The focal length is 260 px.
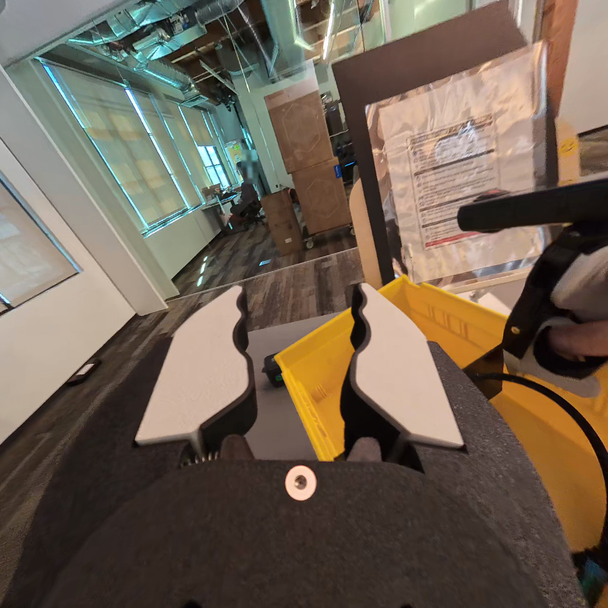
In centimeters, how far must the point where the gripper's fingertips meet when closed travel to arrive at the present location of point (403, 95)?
41.6

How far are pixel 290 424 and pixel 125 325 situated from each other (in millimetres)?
3386

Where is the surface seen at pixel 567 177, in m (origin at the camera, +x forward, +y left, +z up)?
(0.391, -0.404, 0.194)

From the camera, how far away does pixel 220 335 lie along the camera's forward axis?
0.299 ft

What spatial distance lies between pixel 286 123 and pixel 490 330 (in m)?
3.013

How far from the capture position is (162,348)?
8.5 centimetres

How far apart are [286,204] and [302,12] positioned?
3.514m

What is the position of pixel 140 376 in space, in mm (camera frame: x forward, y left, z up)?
(75, 48, -21)

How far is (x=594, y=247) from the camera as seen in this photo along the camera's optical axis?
151mm

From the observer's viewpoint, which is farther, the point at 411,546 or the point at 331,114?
the point at 331,114

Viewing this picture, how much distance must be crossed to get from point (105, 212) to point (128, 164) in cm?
151.8

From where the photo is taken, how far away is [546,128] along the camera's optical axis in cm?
37.5

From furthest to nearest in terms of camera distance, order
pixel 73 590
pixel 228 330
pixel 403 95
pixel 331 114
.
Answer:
pixel 331 114
pixel 403 95
pixel 228 330
pixel 73 590

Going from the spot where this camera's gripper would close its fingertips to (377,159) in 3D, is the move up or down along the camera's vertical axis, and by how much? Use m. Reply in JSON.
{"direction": "up", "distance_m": 0.224}

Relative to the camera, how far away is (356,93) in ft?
1.411

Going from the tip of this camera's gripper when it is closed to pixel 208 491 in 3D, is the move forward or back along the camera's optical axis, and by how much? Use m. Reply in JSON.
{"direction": "back", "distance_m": 0.096}

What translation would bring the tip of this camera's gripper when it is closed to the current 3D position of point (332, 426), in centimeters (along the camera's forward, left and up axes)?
(21.4, -4.1, -18.1)

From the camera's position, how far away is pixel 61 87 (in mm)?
3056

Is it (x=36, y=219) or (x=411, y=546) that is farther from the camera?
(x=36, y=219)

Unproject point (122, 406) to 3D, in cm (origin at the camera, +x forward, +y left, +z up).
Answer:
(6.7, 4.8, -2.7)

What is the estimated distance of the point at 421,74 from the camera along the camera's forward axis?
41.2 centimetres

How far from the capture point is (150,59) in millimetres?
3359

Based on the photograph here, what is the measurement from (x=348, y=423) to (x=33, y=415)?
3066mm

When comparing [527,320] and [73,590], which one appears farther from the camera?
[527,320]

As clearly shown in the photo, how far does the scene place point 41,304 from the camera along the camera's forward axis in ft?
7.355

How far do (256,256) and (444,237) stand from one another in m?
3.608

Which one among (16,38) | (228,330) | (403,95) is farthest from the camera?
(16,38)
